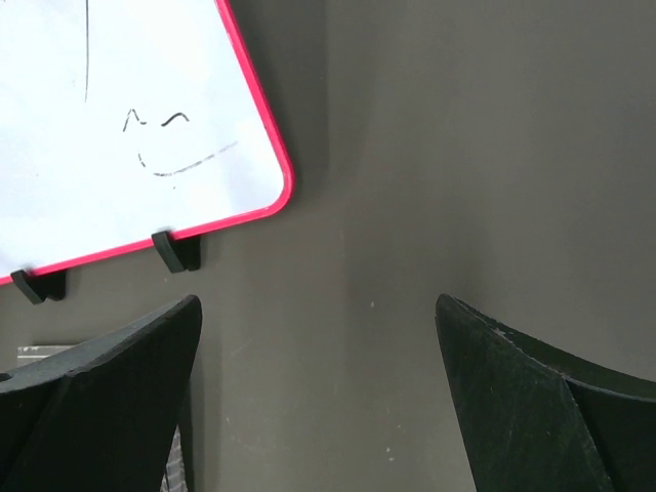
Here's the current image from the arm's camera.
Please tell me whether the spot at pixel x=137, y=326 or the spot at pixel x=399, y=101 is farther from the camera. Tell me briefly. Probably the spot at pixel x=399, y=101.
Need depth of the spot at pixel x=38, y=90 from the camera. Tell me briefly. Around 24.5 cm.
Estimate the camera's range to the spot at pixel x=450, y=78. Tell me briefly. 25.0 cm or so.
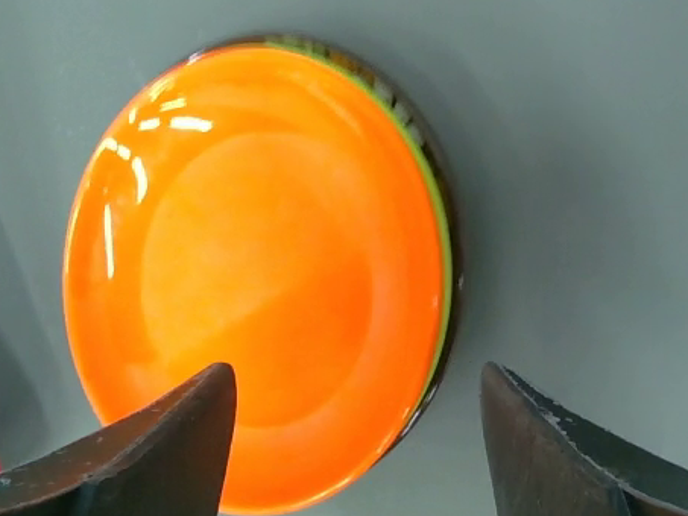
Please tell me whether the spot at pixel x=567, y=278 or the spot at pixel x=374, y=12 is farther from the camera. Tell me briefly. Probably the spot at pixel x=374, y=12.
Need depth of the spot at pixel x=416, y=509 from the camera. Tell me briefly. Around 19.6 cm.
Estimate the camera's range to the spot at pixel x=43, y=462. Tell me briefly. 8.6 cm or so.
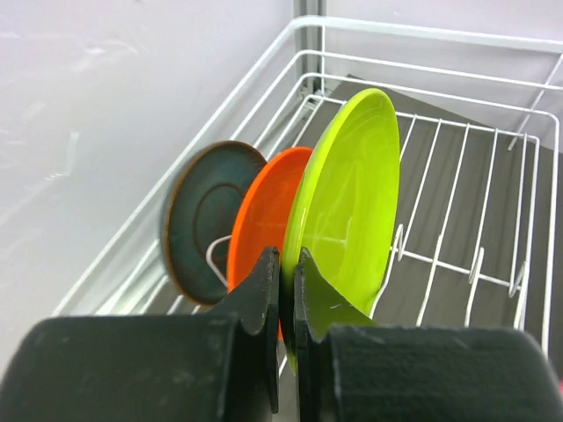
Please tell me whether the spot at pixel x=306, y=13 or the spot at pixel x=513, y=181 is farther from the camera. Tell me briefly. Probably the spot at pixel x=306, y=13.
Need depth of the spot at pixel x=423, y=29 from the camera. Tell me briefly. Around 36.7 cm.
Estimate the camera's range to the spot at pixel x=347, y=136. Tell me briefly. 17.4 cm or so.
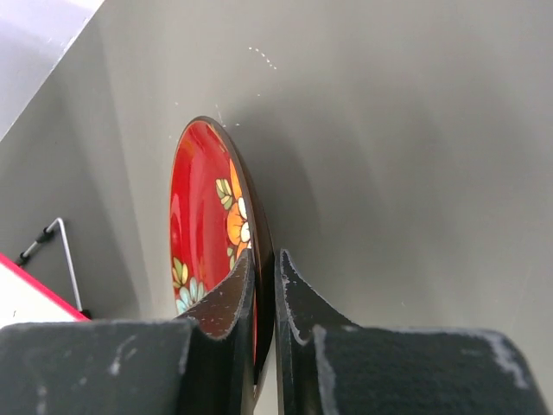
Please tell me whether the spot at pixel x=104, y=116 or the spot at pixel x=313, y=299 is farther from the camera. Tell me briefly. Probably the spot at pixel x=104, y=116.
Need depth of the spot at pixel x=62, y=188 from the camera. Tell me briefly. Around 36.8 cm.
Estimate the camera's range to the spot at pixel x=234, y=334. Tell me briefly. 6.0 cm or so.
